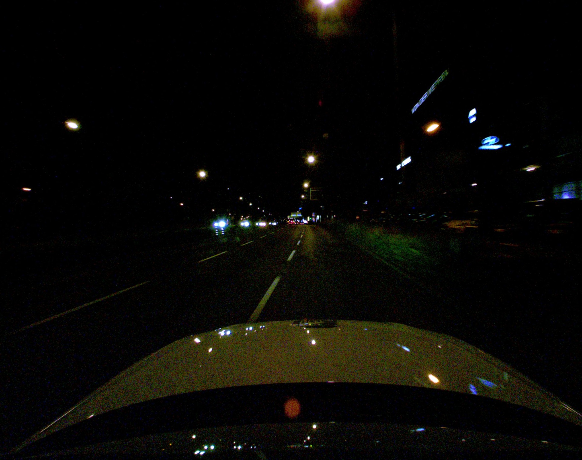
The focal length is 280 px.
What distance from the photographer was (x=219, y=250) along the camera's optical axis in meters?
13.6

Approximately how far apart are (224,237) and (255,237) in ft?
8.86

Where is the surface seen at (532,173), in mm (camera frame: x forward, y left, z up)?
(21546, -20238, 4684)

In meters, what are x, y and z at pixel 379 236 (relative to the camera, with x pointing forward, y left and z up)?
(12.41, -4.07, -0.29)

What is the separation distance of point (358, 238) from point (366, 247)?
13.7ft

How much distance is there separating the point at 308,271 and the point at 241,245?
27.3 feet

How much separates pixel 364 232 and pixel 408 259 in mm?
10132

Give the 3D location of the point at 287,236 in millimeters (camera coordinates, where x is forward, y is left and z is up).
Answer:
(22366, 260, -518)

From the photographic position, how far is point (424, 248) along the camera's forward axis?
7.75 metres

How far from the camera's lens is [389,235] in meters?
10.7

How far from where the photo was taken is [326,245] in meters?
15.2

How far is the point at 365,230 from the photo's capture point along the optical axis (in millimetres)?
17659

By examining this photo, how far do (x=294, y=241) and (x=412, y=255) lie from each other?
11.3 meters

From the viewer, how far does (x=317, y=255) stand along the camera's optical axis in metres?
11.0

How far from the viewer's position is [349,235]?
19.6 meters

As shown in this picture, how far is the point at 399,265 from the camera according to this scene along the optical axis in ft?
25.0

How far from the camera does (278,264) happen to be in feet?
30.0
